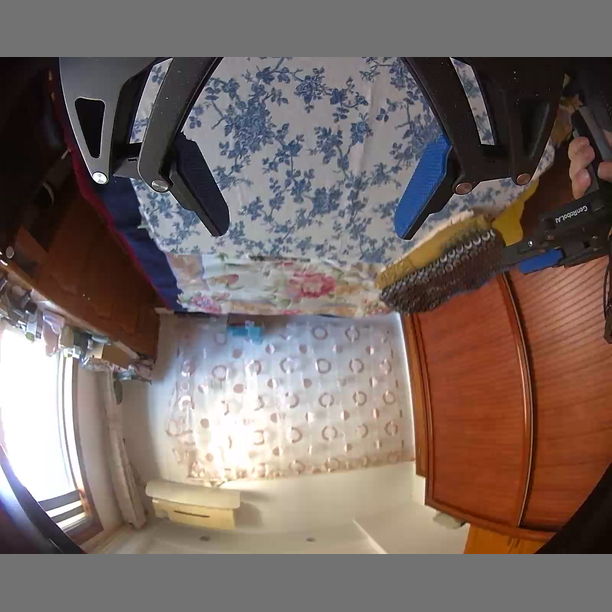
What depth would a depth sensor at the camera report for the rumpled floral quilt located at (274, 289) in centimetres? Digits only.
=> 122
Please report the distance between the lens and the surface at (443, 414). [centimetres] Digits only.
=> 103
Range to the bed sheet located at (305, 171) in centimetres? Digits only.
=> 30
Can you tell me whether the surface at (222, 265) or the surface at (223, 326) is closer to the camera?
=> surface at (222, 265)
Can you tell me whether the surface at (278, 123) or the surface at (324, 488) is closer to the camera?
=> surface at (278, 123)
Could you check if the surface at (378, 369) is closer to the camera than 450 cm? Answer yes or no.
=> yes
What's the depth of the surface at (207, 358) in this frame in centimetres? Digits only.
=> 189
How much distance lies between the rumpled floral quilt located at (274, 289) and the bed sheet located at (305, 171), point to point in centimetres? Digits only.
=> 95
